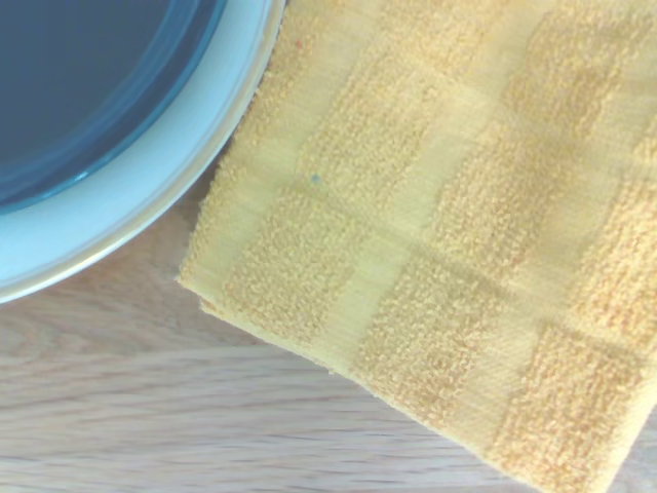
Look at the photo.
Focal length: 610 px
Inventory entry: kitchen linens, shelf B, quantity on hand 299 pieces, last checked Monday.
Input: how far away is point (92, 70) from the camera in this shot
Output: Roughly 20.1 centimetres.
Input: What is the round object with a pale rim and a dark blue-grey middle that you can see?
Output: It looks like a round dish, such as a plate or bowl, only partly in view.
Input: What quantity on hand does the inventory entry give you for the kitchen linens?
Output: 299 pieces
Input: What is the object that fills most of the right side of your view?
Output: A yellow towel
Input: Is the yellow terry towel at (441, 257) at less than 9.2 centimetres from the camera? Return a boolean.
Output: False
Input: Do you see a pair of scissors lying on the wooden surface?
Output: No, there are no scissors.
